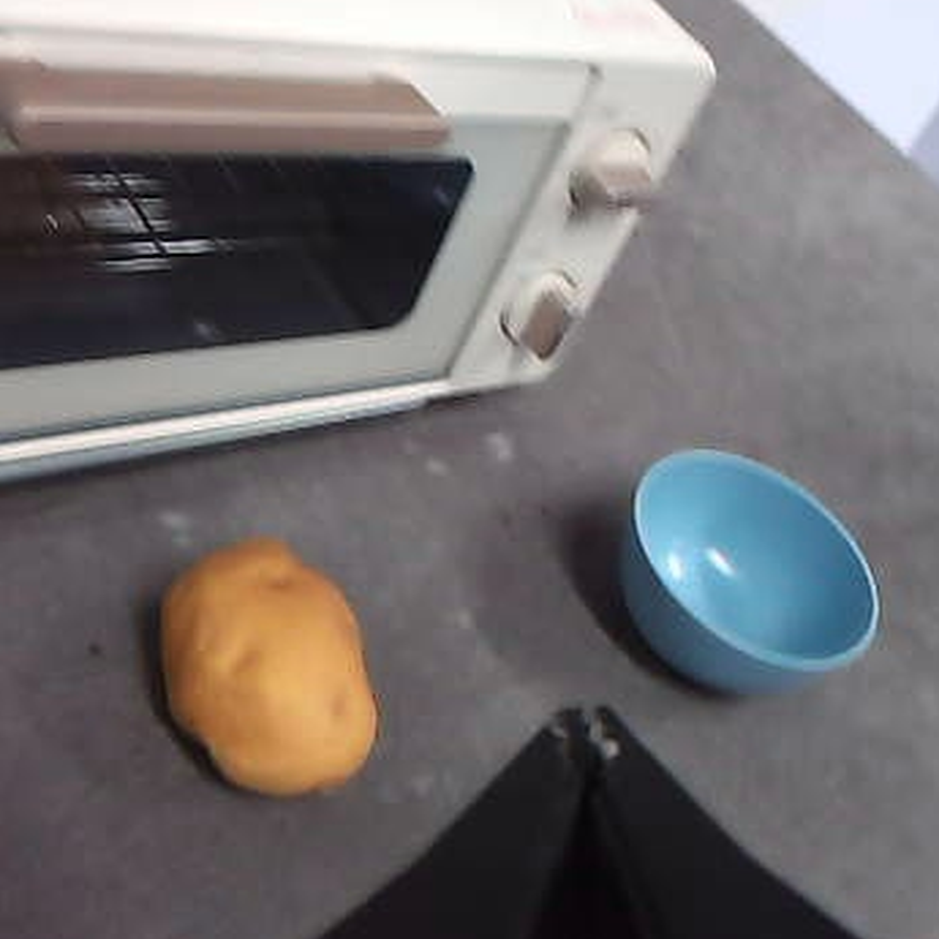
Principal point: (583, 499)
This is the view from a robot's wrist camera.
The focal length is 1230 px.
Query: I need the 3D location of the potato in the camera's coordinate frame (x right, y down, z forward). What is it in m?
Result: (-0.103, 0.050, 0.401)
